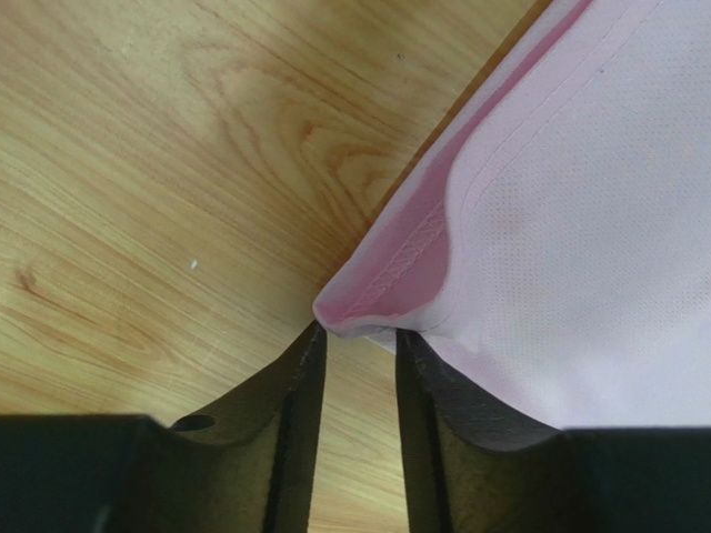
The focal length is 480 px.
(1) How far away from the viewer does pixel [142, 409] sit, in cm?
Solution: Pixel [142, 409] sits about 16.6cm away.
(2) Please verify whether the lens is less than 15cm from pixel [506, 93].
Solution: yep
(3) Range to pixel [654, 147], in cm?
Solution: I'd say 12.6cm.
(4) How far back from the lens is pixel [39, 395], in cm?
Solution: Around 15.8cm.
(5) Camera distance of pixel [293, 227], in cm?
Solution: Its depth is about 13.1cm.
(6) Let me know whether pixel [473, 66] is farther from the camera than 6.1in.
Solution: nope
